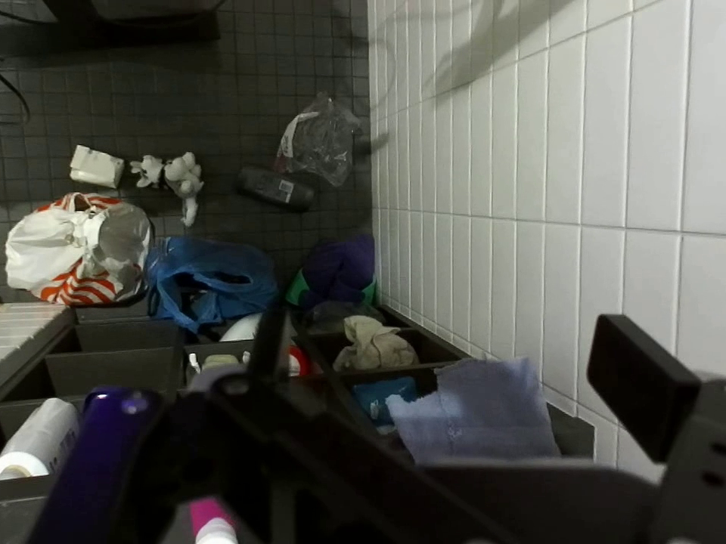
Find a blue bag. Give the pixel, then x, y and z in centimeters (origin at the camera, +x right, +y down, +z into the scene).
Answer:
(221, 261), at (-32.8, -2.4, 127.6)

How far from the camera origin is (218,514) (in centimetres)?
53.2

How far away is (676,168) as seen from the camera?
57.9 centimetres

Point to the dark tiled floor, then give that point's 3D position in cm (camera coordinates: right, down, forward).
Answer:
(159, 105), at (-51.9, -42.5, 139.1)

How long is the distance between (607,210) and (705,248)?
139mm

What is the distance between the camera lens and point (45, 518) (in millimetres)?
77

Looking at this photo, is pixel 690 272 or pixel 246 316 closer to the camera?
pixel 690 272

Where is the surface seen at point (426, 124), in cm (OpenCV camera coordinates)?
(13.6, -31.8, 119.9)

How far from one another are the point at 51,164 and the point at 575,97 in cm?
121.0

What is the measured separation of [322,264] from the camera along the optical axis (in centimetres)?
153.0

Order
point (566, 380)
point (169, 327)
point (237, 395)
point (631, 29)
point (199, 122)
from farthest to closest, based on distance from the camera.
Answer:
1. point (199, 122)
2. point (169, 327)
3. point (566, 380)
4. point (631, 29)
5. point (237, 395)

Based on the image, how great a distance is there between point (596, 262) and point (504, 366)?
0.172 metres

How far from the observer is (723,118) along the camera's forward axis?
526mm

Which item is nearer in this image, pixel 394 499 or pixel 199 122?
pixel 394 499

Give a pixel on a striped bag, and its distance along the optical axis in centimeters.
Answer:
[60, 250], 121.6 centimeters

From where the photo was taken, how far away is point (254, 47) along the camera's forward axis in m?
1.452

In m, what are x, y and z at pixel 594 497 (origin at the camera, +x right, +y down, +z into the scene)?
(0.037, 0.036, 0.090)

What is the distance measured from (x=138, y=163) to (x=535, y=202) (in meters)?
0.995

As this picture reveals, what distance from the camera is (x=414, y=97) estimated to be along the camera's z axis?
1.258 metres

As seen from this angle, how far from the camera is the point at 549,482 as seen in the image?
0.093 m
